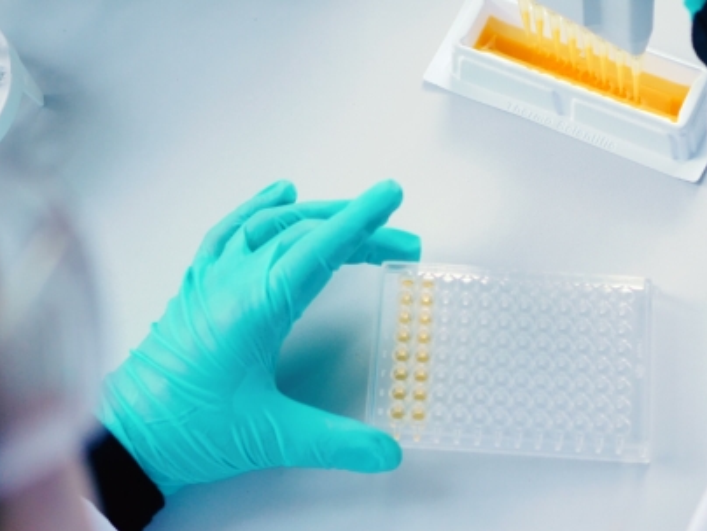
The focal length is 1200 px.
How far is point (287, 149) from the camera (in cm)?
60.5
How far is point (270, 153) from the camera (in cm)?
60.5
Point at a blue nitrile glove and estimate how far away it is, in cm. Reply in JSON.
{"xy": [240, 342], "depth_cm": 52.5}
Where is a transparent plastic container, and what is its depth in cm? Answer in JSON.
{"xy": [511, 361], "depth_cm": 54.8}
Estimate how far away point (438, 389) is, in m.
0.55
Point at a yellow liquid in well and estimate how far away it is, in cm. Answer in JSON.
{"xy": [583, 67], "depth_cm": 58.6}
